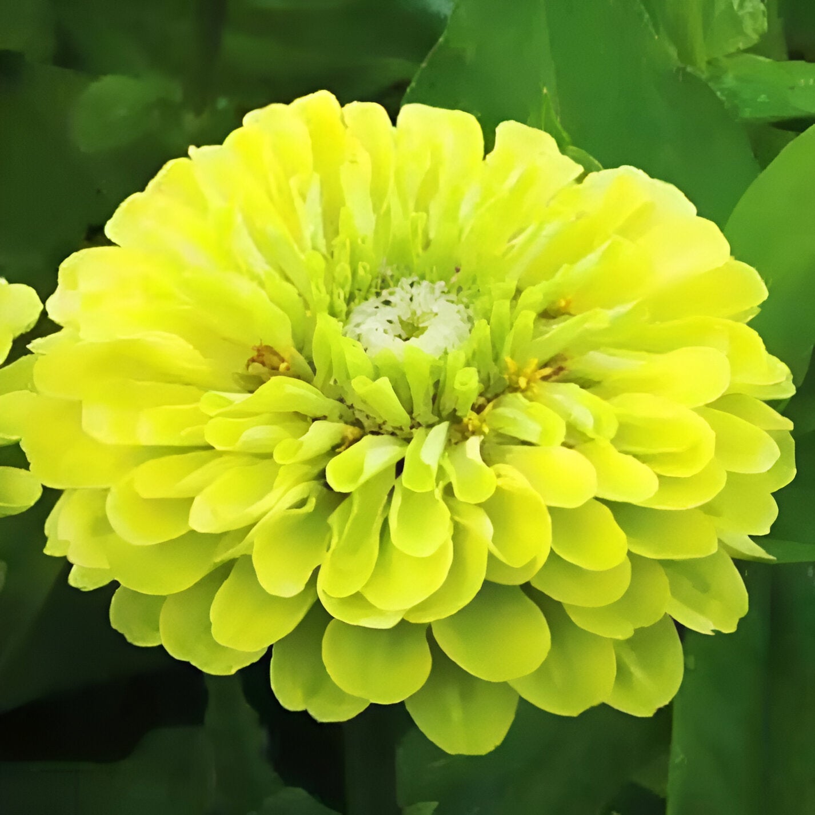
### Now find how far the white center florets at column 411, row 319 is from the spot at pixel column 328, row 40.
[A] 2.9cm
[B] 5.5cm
B

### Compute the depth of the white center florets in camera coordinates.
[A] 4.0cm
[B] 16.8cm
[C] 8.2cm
B

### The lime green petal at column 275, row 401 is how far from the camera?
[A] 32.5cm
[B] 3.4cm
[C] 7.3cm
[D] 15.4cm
D

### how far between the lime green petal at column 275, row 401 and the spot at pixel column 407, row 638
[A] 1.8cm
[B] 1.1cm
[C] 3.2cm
C

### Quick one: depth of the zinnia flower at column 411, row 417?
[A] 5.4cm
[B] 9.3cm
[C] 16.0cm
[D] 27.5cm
C

